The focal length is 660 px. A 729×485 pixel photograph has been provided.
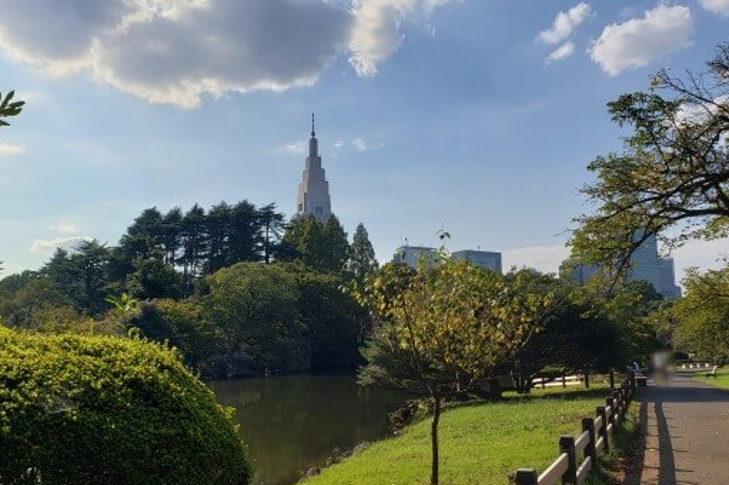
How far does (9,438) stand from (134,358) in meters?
1.34

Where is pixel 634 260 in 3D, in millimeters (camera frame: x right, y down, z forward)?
(6720, 446, 16820)

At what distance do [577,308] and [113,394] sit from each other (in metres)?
31.9

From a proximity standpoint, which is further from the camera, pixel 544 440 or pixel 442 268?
pixel 544 440

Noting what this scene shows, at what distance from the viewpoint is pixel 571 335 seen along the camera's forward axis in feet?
112

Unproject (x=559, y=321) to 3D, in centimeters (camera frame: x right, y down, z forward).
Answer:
(983, 399, 3383)

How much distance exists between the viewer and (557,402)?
90.2ft

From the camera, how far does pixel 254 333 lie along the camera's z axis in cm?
6162

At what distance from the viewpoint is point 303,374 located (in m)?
64.4

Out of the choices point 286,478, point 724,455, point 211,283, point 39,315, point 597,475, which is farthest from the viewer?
point 211,283

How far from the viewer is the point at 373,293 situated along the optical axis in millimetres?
11366

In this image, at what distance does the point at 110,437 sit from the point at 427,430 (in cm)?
1839

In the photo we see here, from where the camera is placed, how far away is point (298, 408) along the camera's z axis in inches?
1482

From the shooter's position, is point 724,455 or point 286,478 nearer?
point 724,455

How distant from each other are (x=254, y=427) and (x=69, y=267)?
53.5 metres

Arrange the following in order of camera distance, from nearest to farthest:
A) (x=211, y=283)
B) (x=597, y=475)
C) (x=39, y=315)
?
(x=597, y=475)
(x=39, y=315)
(x=211, y=283)

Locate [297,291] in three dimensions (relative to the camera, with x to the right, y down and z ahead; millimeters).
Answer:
(-6921, 5068, 67884)

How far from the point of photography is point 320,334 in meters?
71.5

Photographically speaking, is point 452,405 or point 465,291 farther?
point 452,405

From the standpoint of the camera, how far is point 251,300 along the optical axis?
6236cm

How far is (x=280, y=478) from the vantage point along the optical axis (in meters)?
19.8

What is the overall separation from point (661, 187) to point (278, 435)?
1921 centimetres

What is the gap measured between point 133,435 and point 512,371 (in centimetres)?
3217
